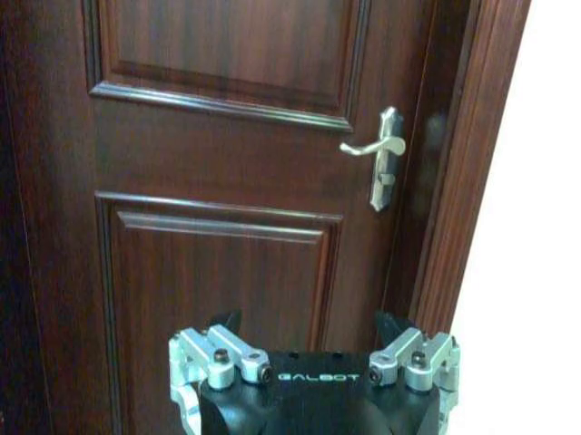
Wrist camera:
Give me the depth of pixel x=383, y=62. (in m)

I'd estimate 0.520 m.

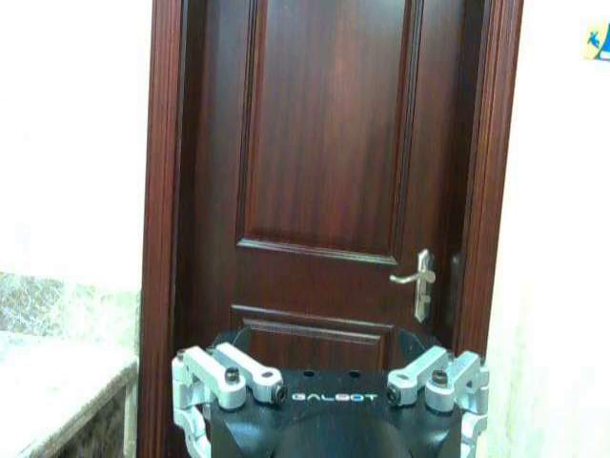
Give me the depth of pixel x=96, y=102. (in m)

I'd estimate 0.736 m.

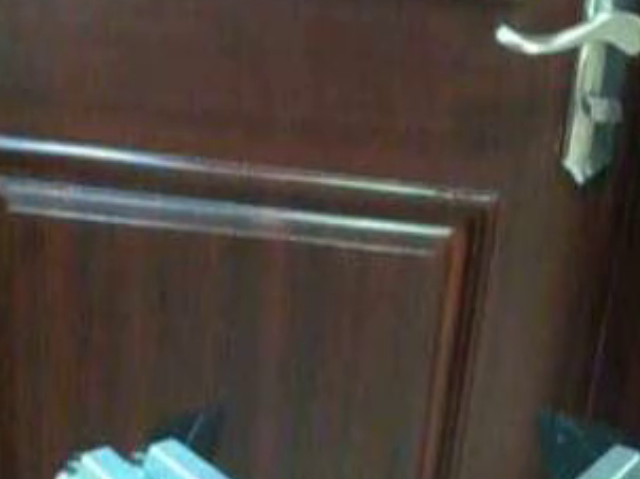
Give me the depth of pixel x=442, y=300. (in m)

I'd estimate 0.599 m.

